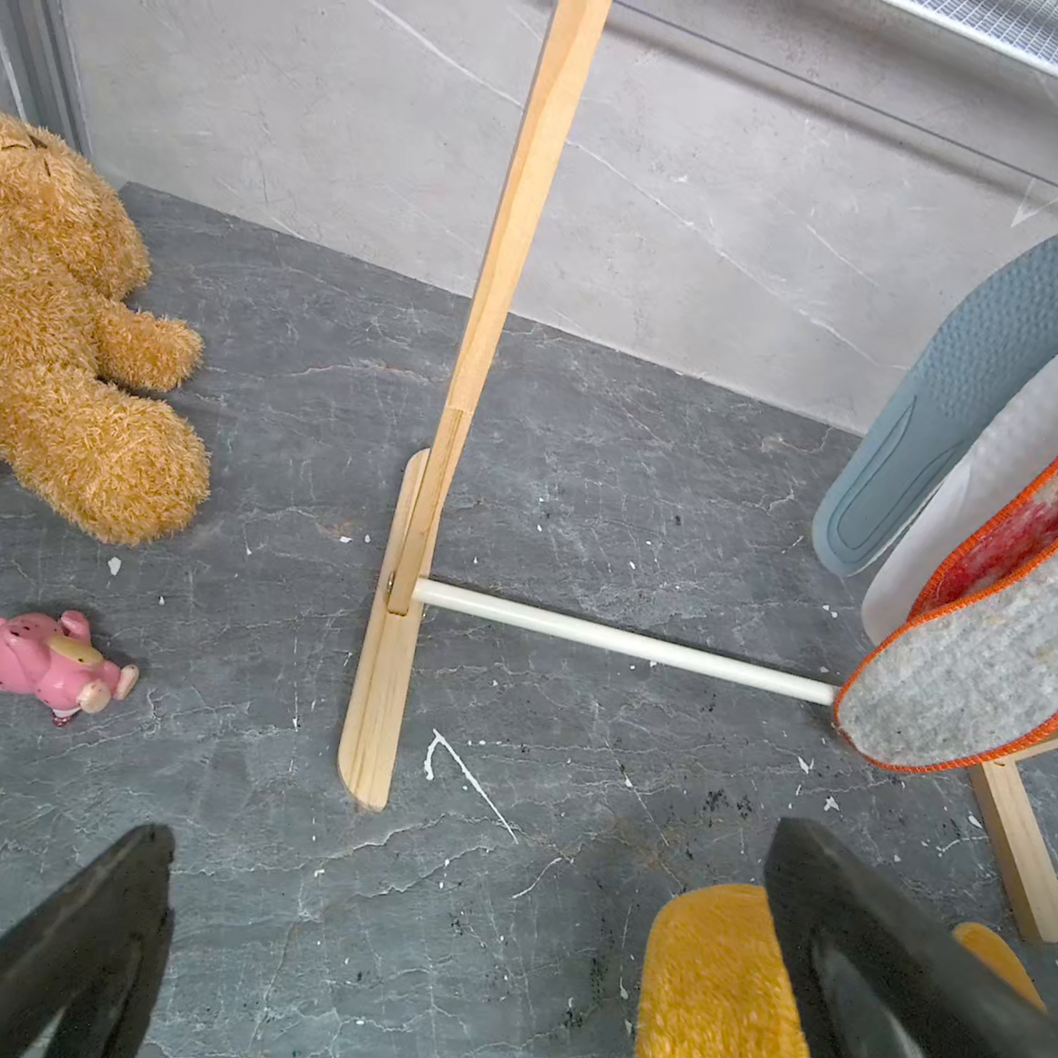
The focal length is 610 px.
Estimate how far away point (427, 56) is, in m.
0.45
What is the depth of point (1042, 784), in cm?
43.2
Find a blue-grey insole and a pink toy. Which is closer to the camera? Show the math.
Blue-grey insole: at (1049, 298), depth ≈ 32.8 cm
Pink toy: at (40, 658), depth ≈ 27.9 cm
Depths: 27.9 < 32.8
Closer to the camera: pink toy
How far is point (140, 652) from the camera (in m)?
0.33
